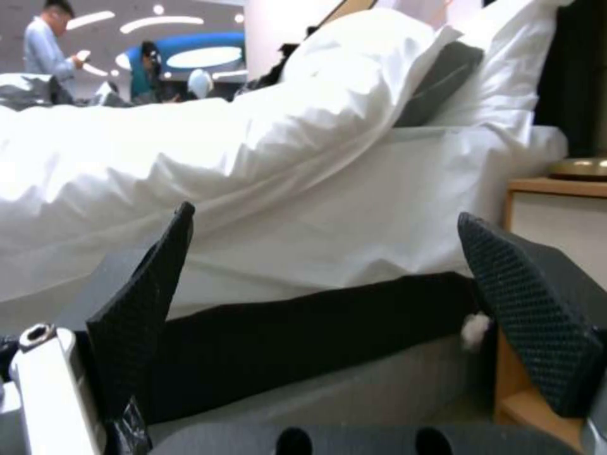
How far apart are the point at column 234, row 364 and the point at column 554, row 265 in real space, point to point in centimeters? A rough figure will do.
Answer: About 45 cm
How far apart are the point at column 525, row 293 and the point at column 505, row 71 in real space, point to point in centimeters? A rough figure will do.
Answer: About 76 cm
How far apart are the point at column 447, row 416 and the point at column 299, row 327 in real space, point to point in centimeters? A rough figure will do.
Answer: About 47 cm
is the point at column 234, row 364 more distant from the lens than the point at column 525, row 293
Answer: Yes
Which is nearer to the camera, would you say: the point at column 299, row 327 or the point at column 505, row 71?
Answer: The point at column 299, row 327
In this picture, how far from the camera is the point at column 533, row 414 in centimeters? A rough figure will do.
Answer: About 63 cm
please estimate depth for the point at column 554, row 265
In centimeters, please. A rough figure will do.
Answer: About 9 cm
